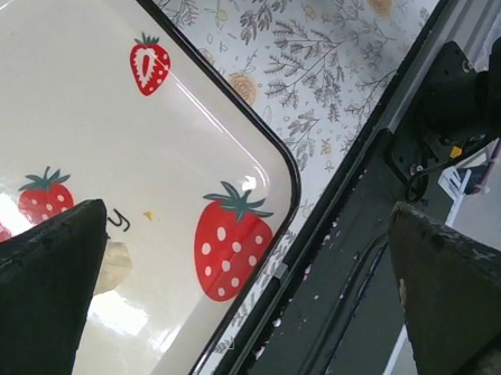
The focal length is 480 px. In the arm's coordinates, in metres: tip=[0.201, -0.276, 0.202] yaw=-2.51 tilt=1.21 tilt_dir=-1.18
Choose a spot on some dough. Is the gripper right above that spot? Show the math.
Dough: at (117, 263)
Spot straight below the gripper: (83, 246)
Gap right in the picture ≈ 0.014 m
Gap up in the picture ≈ -0.010 m
Picture right, in the arm's axes = (cos(yaw), sin(yaw)) = (cos(-2.51), sin(-2.51)) = (-0.807, -0.590)
Picture up, in the arm's axes = (-sin(yaw), cos(yaw)) = (0.590, -0.807)
Move = gap right × picture right + gap up × picture up = 0.014 × (-0.807, -0.590) + (-0.010) × (0.590, -0.807) = (-0.017, 0.000) m
Target = tip + move = (0.201, -0.276) + (-0.017, 0.000) = (0.184, -0.276) m
Distance to move = √((-0.017)² + 0.000²) = 0.017 m
Lined up (within 0.02 m)? 0.017 < 0.02, so yes
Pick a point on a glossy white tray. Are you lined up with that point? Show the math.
Glossy white tray: at (18, 108)
Spot straight below the gripper: (83, 246)
Gap right in the picture ≈ -0.048 m
Gap up in the picture ≈ 0.081 m
Picture right, in the arm's axes = (cos(yaw), sin(yaw)) = (cos(-2.51), sin(-2.51)) = (-0.807, -0.590)
Picture up, in the arm's axes = (-sin(yaw), cos(yaw)) = (0.590, -0.807)
Move = gap right × picture right + gap up × picture up = -0.048 × (-0.807, -0.590) + 0.081 × (0.590, -0.807) = (0.087, -0.037) m
Target = tip + move = (0.201, -0.276) + (0.087, -0.037) = (0.288, -0.313) m
Distance to move = √(0.087² + (-0.037)²) = 0.095 m
Lined up (within 0.02 m)? 0.095 ≥ 0.02, so no
